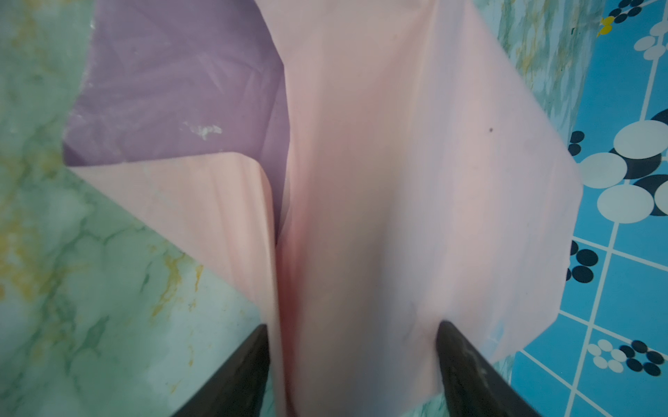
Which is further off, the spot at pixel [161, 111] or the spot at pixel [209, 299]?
The spot at pixel [209, 299], it's more distant.
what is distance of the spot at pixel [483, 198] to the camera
Around 10.3 centimetres.
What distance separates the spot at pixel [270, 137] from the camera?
Maybe 10.9 centimetres.
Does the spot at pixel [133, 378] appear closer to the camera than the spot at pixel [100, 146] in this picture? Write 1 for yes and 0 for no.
0
